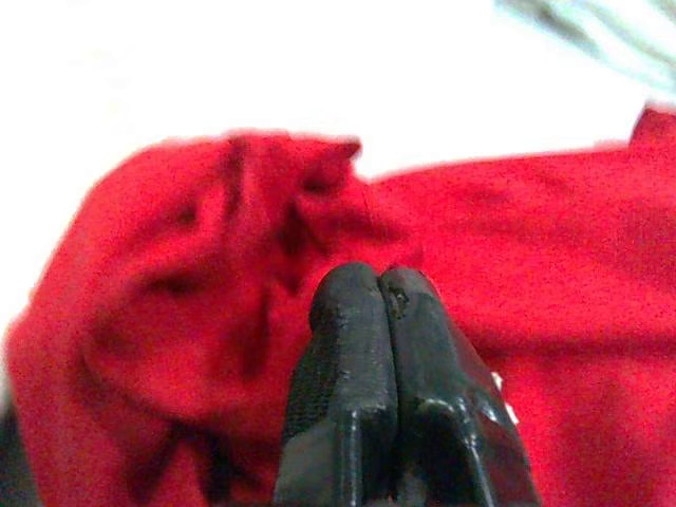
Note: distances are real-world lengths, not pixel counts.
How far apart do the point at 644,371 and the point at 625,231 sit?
4.6 cm

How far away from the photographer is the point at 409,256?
4.80 inches

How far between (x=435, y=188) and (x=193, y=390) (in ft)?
0.344

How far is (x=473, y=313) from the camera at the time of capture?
10.8 cm

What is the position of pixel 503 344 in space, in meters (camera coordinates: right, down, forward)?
(0.040, 0.022, 0.106)

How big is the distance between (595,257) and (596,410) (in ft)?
0.149

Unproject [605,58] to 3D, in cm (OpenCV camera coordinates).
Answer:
(22.2, -16.6, 35.2)

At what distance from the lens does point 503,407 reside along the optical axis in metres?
0.062

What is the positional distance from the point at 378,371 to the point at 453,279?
0.208 feet

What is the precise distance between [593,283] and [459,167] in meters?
0.071

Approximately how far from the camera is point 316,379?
0.206ft

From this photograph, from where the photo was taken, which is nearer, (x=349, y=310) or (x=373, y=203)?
(x=349, y=310)

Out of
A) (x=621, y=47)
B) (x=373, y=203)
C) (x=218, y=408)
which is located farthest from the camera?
(x=621, y=47)

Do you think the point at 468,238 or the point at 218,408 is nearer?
the point at 218,408

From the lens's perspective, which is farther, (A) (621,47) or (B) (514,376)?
(A) (621,47)

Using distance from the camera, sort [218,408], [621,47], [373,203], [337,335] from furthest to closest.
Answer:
1. [621,47]
2. [373,203]
3. [218,408]
4. [337,335]

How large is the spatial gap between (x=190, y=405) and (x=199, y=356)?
0.011 m

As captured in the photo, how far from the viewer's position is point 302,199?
125 mm

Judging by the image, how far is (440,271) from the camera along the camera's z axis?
0.121 metres

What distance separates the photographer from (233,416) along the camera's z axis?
9.3 centimetres

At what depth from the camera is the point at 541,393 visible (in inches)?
4.06

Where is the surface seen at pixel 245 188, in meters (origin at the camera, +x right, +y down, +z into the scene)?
(-0.025, -0.018, 0.112)

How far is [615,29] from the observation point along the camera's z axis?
0.347 metres
